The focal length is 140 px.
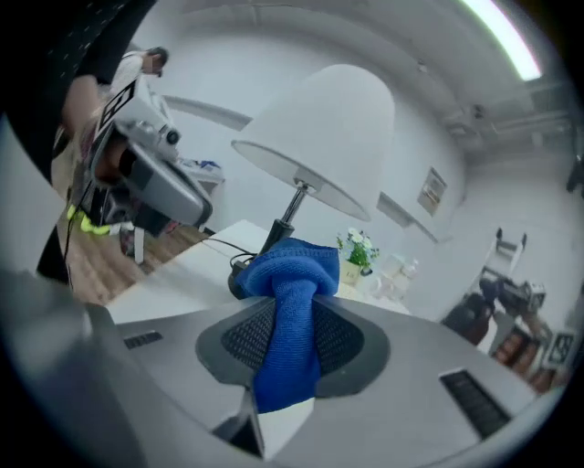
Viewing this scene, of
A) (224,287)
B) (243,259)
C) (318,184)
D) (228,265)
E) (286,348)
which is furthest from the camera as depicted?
(243,259)

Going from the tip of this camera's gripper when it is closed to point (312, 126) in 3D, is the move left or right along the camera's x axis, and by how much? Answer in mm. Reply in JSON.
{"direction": "right", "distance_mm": 22}

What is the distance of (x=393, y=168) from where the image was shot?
1.326 metres

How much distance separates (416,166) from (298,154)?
2085 mm

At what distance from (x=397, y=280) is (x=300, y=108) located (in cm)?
67.0

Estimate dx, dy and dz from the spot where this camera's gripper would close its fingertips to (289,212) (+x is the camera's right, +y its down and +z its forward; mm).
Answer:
(0, -80, 99)

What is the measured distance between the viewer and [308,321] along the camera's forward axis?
82 millimetres

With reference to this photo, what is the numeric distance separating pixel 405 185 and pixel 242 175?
1.974 meters

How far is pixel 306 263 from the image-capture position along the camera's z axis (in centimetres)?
9.9

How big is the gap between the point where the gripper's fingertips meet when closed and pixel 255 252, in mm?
283

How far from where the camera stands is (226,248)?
1.025ft

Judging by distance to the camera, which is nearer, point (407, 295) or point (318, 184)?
point (318, 184)

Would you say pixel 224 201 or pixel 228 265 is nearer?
pixel 228 265

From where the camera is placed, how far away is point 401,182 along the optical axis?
1358mm

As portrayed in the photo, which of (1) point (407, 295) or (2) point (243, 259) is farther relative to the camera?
(1) point (407, 295)

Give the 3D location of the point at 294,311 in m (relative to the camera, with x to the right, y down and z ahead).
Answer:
(0.000, 0.053, 0.083)

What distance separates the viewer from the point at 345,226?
164.8 centimetres

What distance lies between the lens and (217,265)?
249mm

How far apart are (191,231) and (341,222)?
190.2cm

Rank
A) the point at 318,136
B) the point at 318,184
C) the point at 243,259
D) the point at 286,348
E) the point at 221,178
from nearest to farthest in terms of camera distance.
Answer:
the point at 286,348 < the point at 318,136 < the point at 318,184 < the point at 243,259 < the point at 221,178

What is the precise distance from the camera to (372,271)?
0.416 metres

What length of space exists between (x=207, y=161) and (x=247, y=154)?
167.7cm

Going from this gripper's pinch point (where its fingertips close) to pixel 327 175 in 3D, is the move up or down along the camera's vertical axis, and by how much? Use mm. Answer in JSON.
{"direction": "up", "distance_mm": 97}

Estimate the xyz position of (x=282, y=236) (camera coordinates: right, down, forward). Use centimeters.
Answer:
(-1.8, 0.9, 20.6)

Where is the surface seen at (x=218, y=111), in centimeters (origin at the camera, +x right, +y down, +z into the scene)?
(-95.4, -149.5, 128.5)

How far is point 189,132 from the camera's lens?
1.336m

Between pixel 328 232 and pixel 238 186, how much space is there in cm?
122.2
